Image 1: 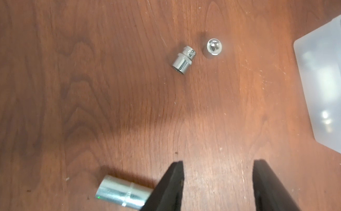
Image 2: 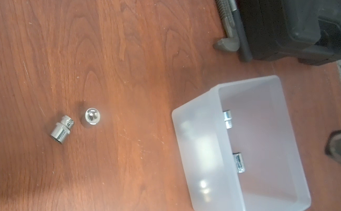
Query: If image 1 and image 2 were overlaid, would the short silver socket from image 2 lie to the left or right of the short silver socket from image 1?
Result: Left
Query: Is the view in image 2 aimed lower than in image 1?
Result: No
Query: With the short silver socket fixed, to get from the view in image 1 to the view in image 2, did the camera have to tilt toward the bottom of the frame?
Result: No
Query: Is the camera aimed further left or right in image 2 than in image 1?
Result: Right
